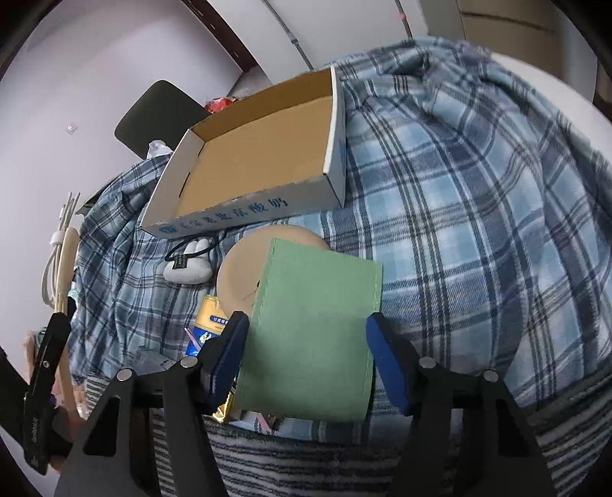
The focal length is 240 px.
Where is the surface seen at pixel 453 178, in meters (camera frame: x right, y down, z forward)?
(0.108, -0.056, 0.140)

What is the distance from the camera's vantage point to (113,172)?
4.155ft

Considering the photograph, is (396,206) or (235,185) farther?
(235,185)

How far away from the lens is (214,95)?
2392 mm

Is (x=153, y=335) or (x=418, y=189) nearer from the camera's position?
(x=418, y=189)

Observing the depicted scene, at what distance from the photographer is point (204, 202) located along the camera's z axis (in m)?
0.26

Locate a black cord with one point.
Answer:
(170, 258)

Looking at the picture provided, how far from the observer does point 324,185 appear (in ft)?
0.48

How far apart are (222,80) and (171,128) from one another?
263.5cm

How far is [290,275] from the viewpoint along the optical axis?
12.9 cm

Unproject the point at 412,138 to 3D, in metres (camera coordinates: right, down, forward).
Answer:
(0.091, -0.099, 0.166)

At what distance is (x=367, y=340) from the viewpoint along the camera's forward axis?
0.11 m

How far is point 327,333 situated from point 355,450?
7.5 cm

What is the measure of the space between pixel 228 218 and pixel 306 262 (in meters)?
0.10

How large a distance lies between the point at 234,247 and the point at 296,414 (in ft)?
0.39

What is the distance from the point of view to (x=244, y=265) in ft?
0.50

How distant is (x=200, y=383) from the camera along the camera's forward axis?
6.7 cm

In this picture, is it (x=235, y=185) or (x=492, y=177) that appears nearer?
(x=492, y=177)
